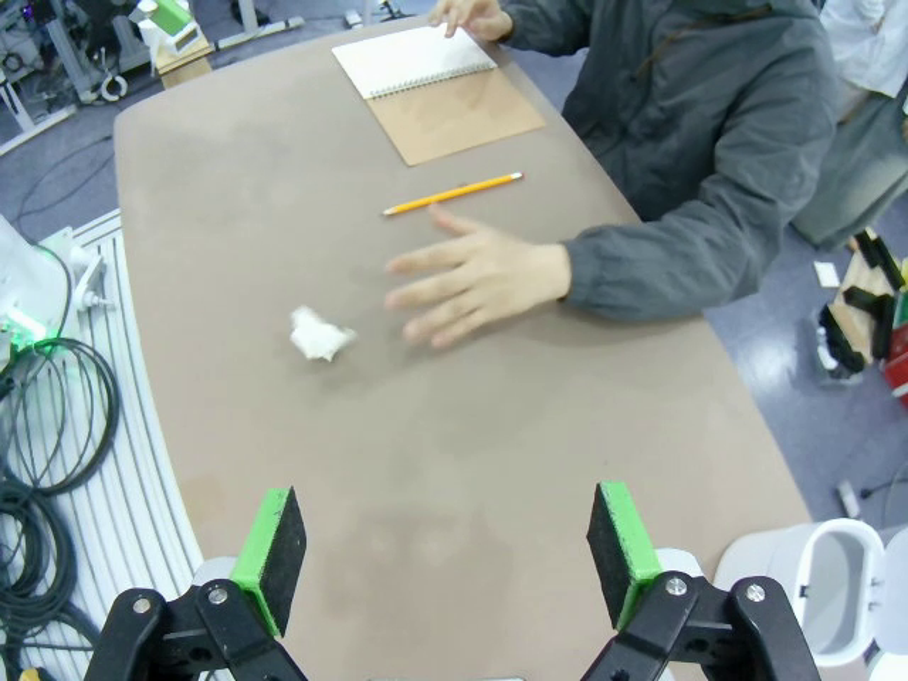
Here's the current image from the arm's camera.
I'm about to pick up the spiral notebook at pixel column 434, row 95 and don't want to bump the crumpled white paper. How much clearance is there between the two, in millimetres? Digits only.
228
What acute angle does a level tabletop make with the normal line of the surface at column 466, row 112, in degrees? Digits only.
90
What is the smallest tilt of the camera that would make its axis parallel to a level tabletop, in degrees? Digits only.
66
